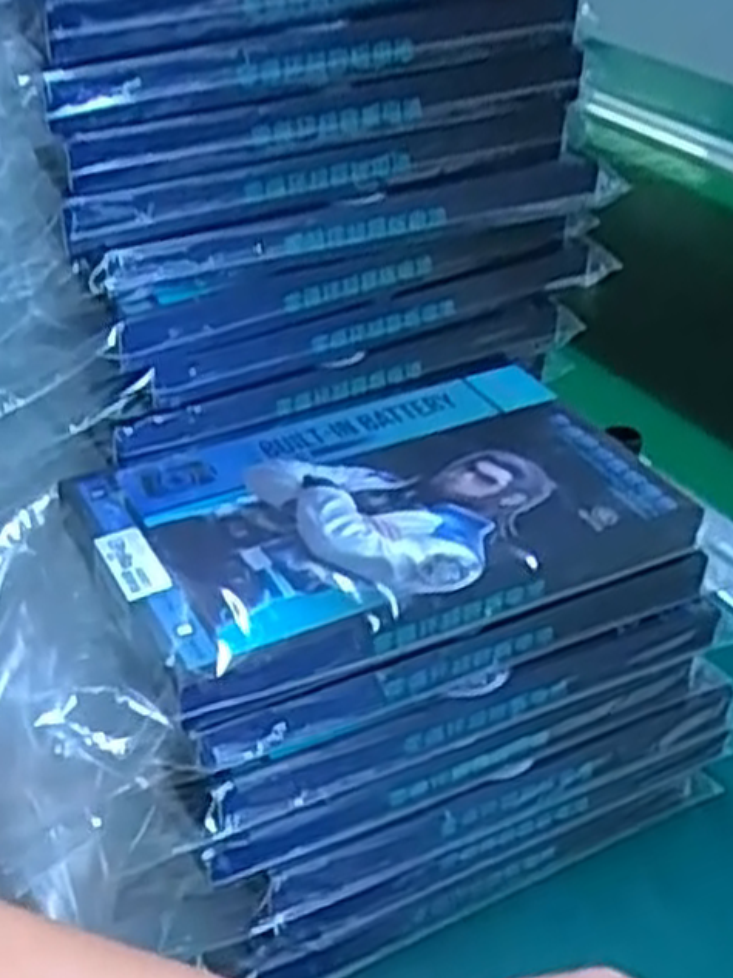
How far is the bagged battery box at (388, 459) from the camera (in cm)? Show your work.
Edge pixels: (135, 614), (653, 471)
True span: about 15.9 cm
Span in pixels = sqrt((653 - 135)^2 + (614 - 471)^2) = 537 px
Focal length: about 1160 px
Distance = focal length * true span / span in pixels = 1160 * 15.9 / 537 = 34.3 cm
